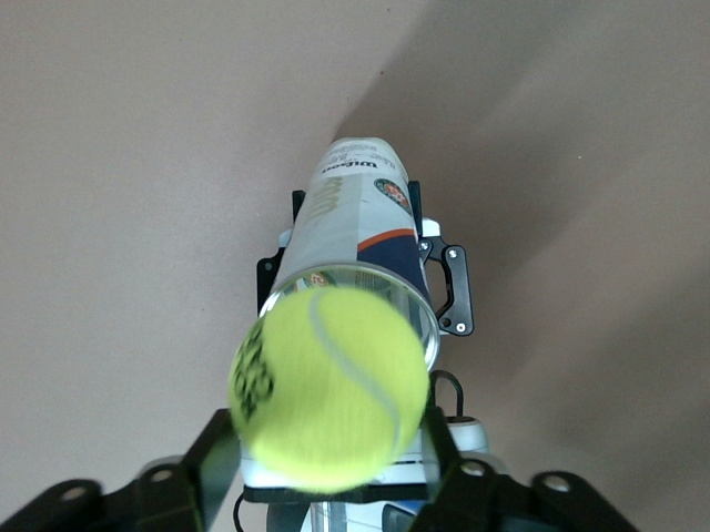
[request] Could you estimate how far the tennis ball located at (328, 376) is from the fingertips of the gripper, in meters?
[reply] ~0.041 m
